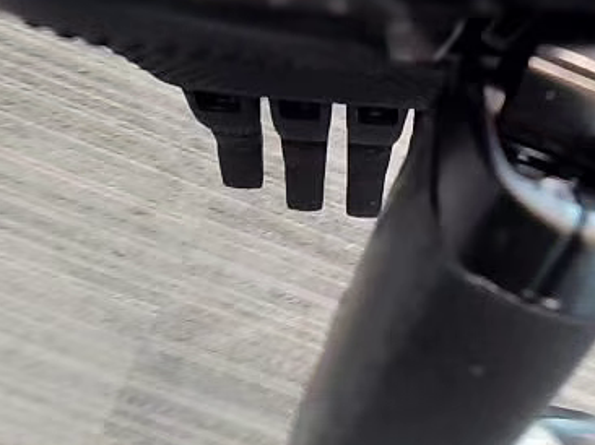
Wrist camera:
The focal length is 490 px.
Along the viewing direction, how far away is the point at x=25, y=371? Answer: From the lens, the point at x=25, y=371 is about 582 mm away.
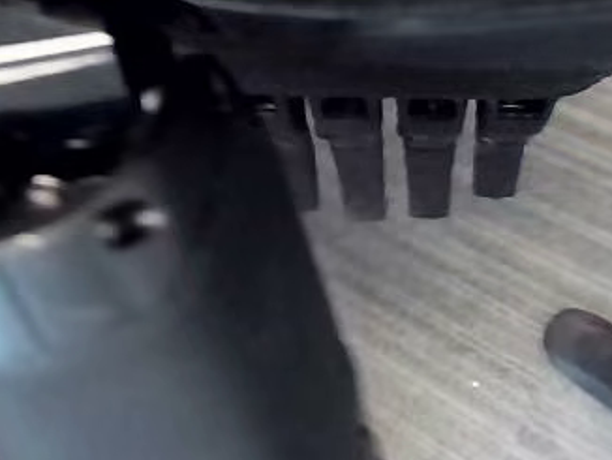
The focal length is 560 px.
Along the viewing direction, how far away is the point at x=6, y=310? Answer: From the lens, the point at x=6, y=310 is about 50 mm away.
